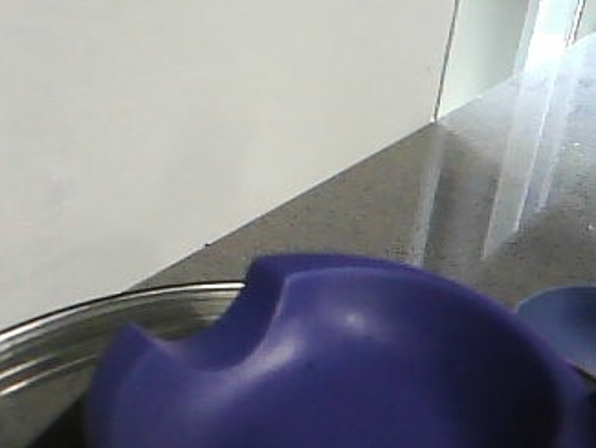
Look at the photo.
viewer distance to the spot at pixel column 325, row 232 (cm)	69
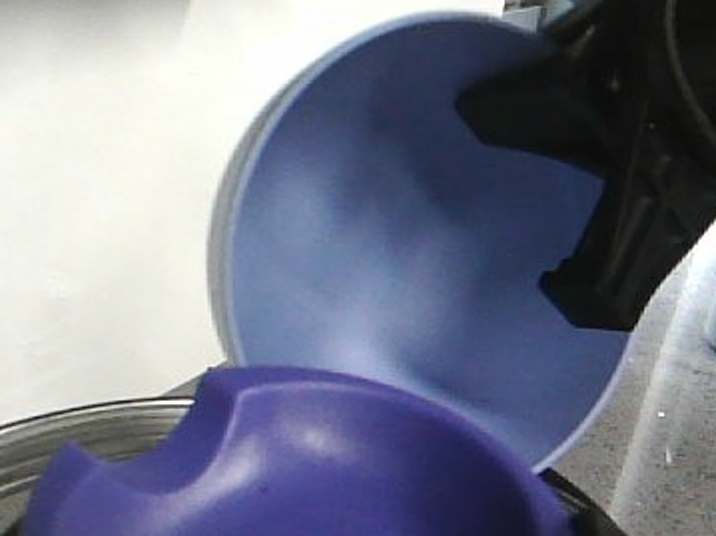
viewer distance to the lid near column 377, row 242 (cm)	34
